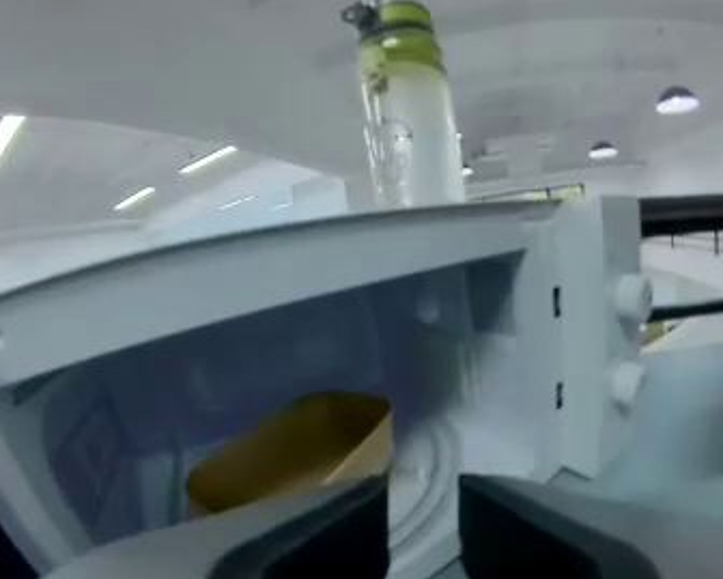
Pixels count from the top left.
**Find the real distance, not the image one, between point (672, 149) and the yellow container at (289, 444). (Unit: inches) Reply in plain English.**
Roughly 292.3 in.

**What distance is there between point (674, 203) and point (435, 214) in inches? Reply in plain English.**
My estimate is 23.9 in.

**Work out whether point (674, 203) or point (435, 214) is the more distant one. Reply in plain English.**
Probably point (674, 203).

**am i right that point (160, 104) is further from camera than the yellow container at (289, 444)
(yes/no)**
yes

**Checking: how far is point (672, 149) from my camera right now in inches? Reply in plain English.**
About 163.7 in from the camera.

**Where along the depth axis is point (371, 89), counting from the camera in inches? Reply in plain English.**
I'd say 8.5 in.

